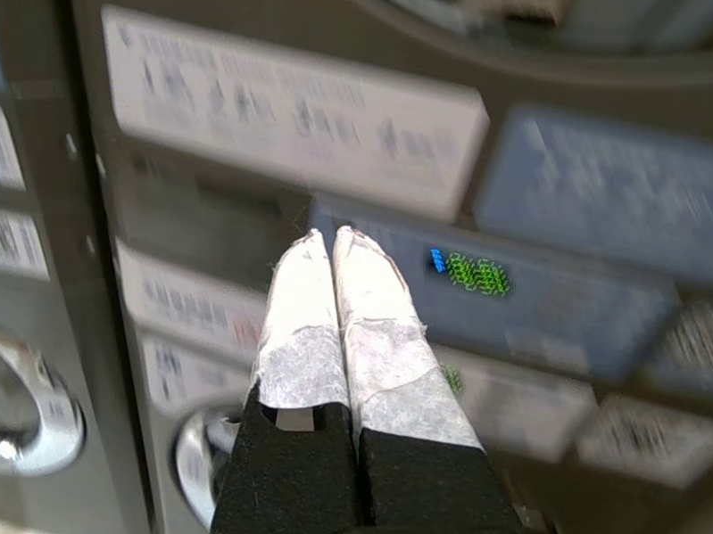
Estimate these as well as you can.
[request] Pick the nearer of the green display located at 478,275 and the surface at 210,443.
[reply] the green display located at 478,275
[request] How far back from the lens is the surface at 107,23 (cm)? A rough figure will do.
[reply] It's 41 centimetres away.
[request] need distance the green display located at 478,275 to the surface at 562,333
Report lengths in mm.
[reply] Around 91 millimetres, point to point.
